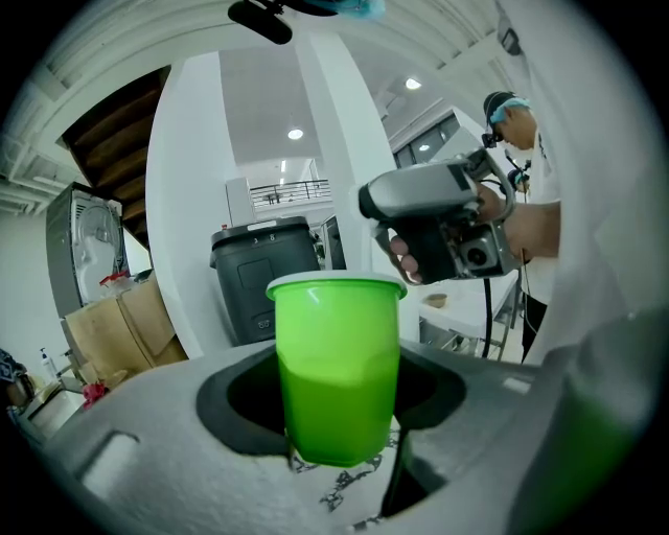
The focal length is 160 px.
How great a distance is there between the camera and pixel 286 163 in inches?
160.96

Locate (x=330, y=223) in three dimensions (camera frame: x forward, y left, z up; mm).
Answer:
(1129, 45, 317)

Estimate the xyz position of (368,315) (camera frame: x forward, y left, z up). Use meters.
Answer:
(0.069, -0.014, -0.022)

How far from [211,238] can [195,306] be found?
321 mm

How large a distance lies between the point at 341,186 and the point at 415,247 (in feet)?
1.866

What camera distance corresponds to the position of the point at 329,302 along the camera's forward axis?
67 millimetres

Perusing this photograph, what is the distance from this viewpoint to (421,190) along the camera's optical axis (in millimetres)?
80

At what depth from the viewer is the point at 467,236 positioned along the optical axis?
0.111 meters

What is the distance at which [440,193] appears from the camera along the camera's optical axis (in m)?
0.081

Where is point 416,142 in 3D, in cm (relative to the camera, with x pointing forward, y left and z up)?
(342.1, -219.0, 341.9)

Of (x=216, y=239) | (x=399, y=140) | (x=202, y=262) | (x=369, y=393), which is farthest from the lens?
(x=399, y=140)

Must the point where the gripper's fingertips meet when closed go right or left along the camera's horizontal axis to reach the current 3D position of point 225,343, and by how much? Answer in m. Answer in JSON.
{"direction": "left", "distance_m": 0.648}

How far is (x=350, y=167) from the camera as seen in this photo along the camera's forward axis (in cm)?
49.3

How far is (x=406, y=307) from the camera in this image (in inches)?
24.46

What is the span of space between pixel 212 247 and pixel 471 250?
0.833 metres

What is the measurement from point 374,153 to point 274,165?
188.44 inches

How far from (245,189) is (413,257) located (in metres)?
2.098

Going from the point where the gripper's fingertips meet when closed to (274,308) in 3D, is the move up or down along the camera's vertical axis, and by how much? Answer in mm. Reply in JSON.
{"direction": "down", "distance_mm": 148}

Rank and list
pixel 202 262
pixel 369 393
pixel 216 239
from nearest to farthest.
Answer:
pixel 369 393 < pixel 216 239 < pixel 202 262

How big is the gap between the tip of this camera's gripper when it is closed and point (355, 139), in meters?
0.638

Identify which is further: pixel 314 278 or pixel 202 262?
pixel 202 262

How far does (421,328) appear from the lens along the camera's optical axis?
675 mm

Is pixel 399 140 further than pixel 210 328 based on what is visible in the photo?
Yes

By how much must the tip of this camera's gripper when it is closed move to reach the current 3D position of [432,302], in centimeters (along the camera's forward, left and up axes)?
(55.8, -43.9, -11.7)

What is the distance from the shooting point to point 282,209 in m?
4.022

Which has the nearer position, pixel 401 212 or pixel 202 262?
pixel 401 212

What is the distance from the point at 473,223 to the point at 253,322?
31.92 inches
